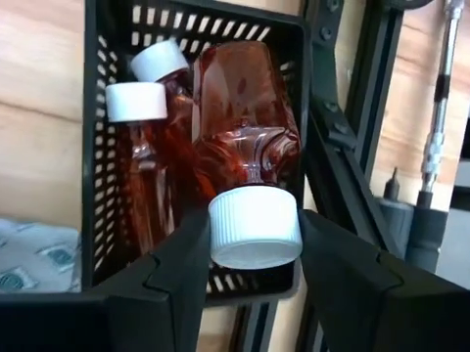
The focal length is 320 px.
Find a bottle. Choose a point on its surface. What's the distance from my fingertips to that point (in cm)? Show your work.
Where the fingertips would meet: pixel (261, 229), depth ≈ 10.9 cm
Bottle: pixel (135, 99), depth ≈ 16.1 cm
Ahead = object depth - fingertip depth = 16.1 - 10.9 = 5.2 cm
Right of the fingertips ≈ -5.8 cm
Down from the fingertips ≈ -5.7 cm
Distance = √(ahead² + right² + down²) = √(5.2² + (-5.8)² + (-5.7)²) = 9.7 cm
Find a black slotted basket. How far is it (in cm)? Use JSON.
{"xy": [128, 23], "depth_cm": 17.0}
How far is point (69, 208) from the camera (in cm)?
19.6
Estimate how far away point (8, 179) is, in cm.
18.5
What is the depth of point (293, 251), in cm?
10.2
